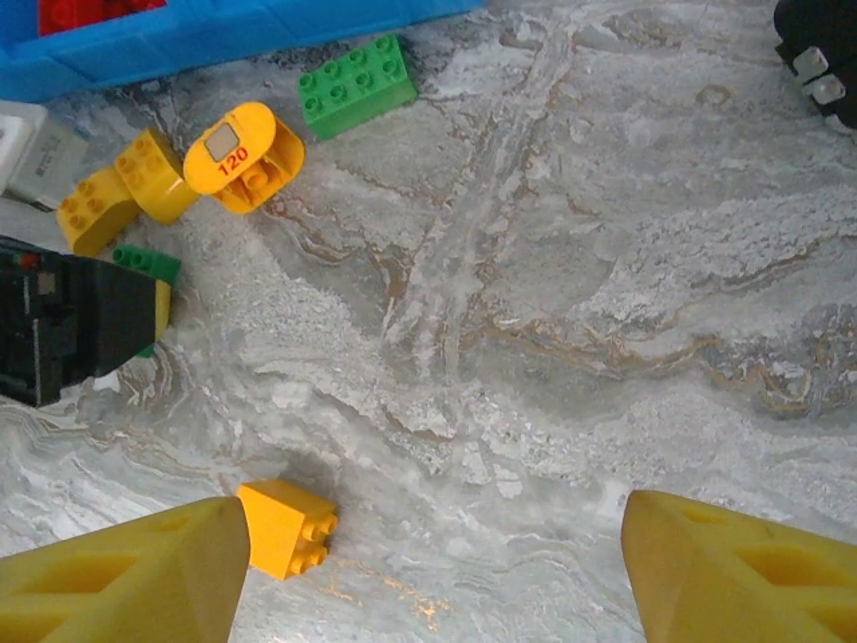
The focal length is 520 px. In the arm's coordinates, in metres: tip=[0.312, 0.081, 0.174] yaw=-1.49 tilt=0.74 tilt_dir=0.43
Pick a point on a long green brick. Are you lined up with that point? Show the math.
Long green brick: at (356, 86)
Going straight down, the gripper lands at: (539, 477)
Error right in the image: about -0.081 m
Error up in the image: about 0.205 m
Image right, in the arm's axes = (cos(yaw), sin(yaw)) = (cos(-1.49), sin(-1.49)) = (0.081, -0.997)
Image up, in the arm's axes = (-sin(yaw), cos(yaw)) = (0.997, 0.081)
Move = error right * image right + error up * image up = -0.081 * (0.081, -0.997) + 0.205 * (0.997, 0.081) = (0.198, 0.097) m
Goal = tip + move = (0.312, 0.081) + (0.198, 0.097) = (0.510, 0.178) m
Distance to move = sqrt(0.198^2 + 0.097^2) = 0.220 m
Lined up (within 0.02 m)? 0.220 >= 0.02, so no
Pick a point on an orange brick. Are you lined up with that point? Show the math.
Orange brick: at (288, 528)
Going straight down, the gripper lands at: (539, 477)
Error right in the image: about -0.110 m
Error up in the image: about -0.021 m
Image right, in the arm's axes = (cos(yaw), sin(yaw)) = (cos(-1.49), sin(-1.49)) = (0.081, -0.997)
Image up, in the arm's axes = (-sin(yaw), cos(yaw)) = (0.997, 0.081)
Move = error right * image right + error up * image up = -0.110 * (0.081, -0.997) + (-0.021) * (0.997, 0.081) = (-0.030, 0.108) m
Goal = tip + move = (0.312, 0.081) + (-0.030, 0.108) = (0.282, 0.189) m
Distance to move = sqrt((-0.030)^2 + 0.108^2) = 0.112 m
Lined up (within 0.02 m)? 0.112 >= 0.02, so no
